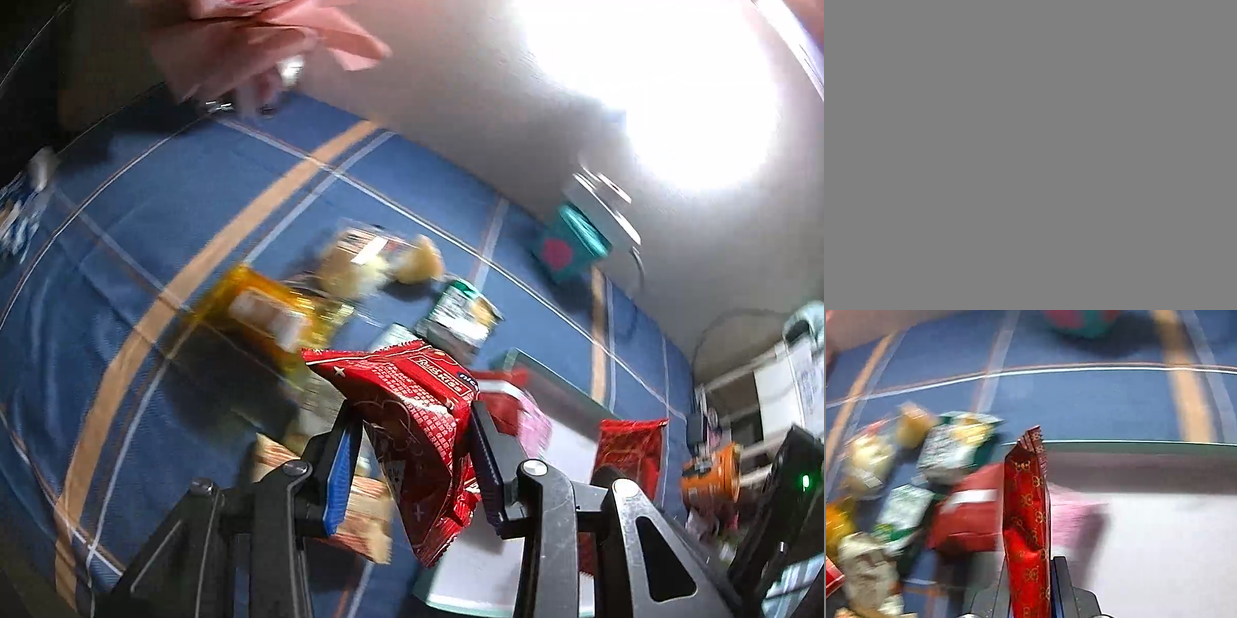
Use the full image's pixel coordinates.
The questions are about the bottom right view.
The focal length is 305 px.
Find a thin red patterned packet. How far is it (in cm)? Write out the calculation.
Pixel: (1029, 581)
Opposite edges: (1010, 602), (1051, 601)
Apparent span = sqrt((1051 - 1010)^2 + (602 - 601)^2) = 41 px
Real span: about 1.2 cm
Distance from the camera = focal length * real span / apparent span = 305 * 1.2 / 41 = 8.9 cm
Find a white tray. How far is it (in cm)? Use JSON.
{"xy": [1174, 556], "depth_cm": 19.9}
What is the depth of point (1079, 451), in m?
0.232
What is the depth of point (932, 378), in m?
0.350
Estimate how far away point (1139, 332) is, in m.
0.308
